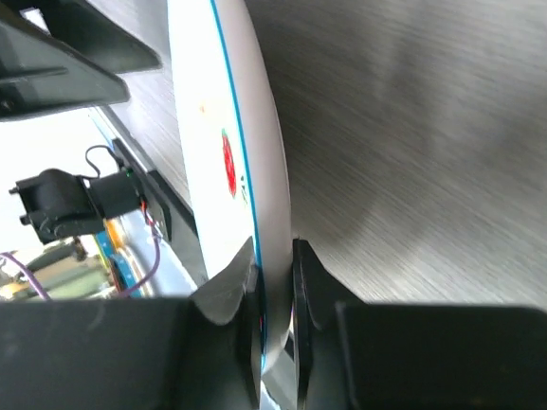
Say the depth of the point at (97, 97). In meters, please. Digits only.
0.240

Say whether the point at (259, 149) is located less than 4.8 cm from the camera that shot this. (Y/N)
N.

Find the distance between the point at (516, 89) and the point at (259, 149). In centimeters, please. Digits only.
7.5

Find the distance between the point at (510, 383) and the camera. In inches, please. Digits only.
1.2

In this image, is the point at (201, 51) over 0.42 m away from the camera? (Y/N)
N.

